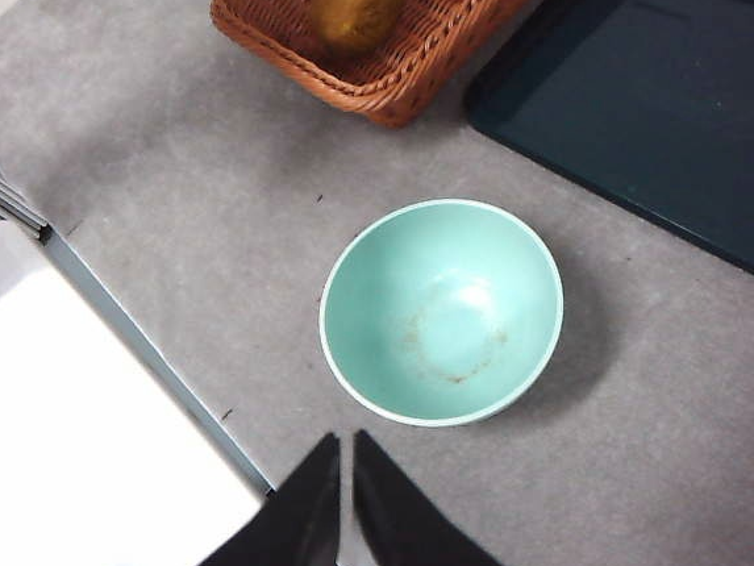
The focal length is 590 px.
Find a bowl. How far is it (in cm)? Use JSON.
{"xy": [441, 312], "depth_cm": 34.5}
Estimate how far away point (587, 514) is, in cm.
28.4
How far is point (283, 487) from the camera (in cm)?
9.6
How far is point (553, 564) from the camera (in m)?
0.28
